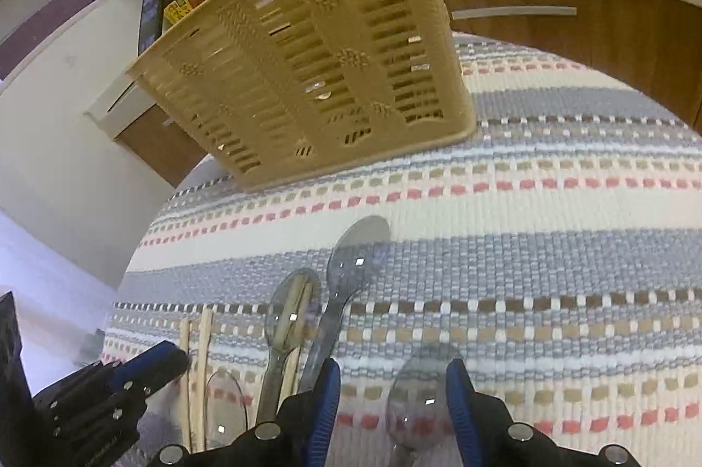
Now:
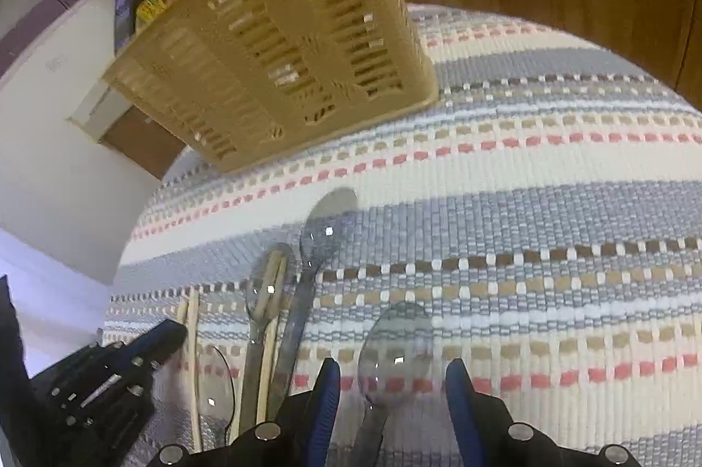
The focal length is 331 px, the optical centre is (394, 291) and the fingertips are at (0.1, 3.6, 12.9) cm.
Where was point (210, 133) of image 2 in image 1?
[235, 144]
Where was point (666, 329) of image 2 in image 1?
[691, 376]
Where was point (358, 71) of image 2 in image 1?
[399, 95]
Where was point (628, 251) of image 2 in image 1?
[659, 299]
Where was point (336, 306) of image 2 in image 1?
[364, 341]
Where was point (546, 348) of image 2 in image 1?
[578, 394]
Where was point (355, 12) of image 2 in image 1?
[400, 33]
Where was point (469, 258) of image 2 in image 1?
[507, 300]
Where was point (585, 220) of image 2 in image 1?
[620, 267]
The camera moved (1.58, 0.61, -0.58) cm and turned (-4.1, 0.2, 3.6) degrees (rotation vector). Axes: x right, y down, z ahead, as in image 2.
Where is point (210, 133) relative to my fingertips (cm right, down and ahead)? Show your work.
Match in image 1: (235, 144)
Lens distortion: too large to triangulate
Estimated depth ≈ 18.8 cm
Right of the camera ≈ -13.0 cm
Down from the camera ≈ -11.2 cm
From the fingertips = (right, down, depth) - fingertips = (-13.0, -11.2, 18.8) - (0.1, 3.6, 12.9) = (-13.1, -14.8, 5.9) cm
Would closing now pinch that exact spot? no
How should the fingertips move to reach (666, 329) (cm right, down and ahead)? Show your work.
Match in image 1: (691, 376)
Lens distortion: too large to triangulate
Estimated depth ≈ 11.1 cm
Right of the camera ≈ 12.3 cm
Down from the camera ≈ 1.7 cm
From the fingertips = (right, down, depth) - fingertips = (12.3, 1.7, 11.1) - (0.1, 3.6, 12.9) = (12.2, -1.9, -1.8) cm
Would closing now pinch that exact spot? no
